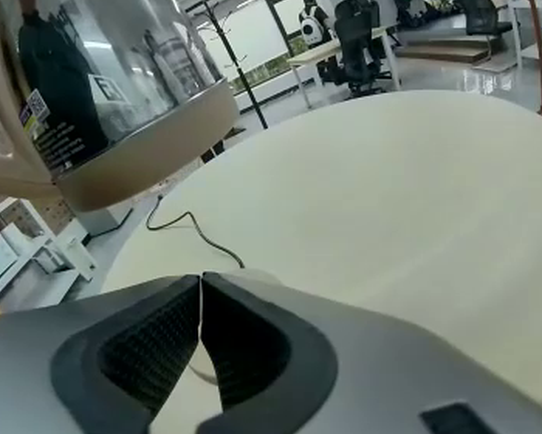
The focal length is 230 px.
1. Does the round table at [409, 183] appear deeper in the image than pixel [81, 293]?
no
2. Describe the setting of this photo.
It is an indoor office or lab-like room with desks, office chairs and a shiny floor.
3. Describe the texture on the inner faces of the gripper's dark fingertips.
Bumpy, grid-like texture
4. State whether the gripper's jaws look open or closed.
Nearly closed
